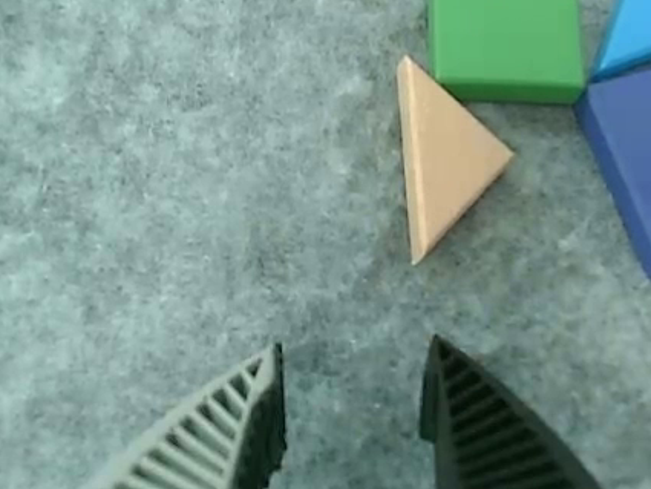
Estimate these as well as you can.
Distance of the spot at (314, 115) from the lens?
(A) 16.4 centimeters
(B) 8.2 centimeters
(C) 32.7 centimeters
A

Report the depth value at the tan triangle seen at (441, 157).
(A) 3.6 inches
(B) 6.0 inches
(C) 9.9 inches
B

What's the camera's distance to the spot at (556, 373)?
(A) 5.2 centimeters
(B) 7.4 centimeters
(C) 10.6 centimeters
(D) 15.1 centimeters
D

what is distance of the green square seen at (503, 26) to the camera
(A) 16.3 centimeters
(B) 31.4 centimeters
A

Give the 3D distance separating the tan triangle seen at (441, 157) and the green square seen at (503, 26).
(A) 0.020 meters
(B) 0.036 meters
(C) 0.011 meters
B

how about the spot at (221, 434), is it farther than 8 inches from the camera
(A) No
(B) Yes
A

